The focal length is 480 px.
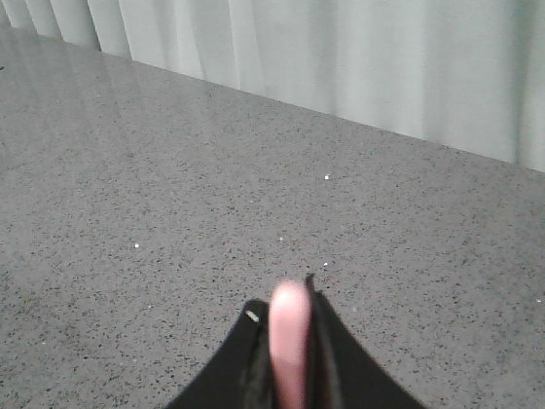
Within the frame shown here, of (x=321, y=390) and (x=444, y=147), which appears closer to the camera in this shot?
(x=321, y=390)

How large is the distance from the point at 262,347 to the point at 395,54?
56.4cm

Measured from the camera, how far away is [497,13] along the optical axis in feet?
1.609

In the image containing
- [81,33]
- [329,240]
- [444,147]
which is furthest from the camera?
[81,33]

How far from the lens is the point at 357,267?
0.441m

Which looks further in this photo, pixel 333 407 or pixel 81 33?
pixel 81 33

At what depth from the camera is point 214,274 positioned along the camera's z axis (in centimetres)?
44.7

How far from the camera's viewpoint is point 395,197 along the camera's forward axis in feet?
1.721

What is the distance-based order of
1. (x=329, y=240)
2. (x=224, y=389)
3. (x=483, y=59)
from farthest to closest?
(x=483, y=59)
(x=329, y=240)
(x=224, y=389)

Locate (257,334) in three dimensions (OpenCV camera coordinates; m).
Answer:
(-0.003, 0.026, 0.096)

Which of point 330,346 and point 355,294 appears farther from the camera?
point 355,294

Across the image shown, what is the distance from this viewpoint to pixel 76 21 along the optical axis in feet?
3.376

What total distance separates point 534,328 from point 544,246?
10.4cm

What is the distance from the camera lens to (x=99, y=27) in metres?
0.971

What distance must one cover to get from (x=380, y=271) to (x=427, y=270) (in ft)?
0.138

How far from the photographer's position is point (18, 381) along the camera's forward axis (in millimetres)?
369

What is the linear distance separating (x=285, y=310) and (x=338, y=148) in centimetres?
54.2

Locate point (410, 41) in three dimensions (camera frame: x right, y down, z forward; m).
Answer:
(0.164, -0.194, 0.572)

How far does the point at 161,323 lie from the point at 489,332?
0.861 ft

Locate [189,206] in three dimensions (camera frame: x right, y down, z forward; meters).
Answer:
(-0.093, 0.003, 0.537)

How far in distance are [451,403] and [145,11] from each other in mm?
796

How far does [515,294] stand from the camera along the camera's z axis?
40.1 cm

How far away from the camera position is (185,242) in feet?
1.599
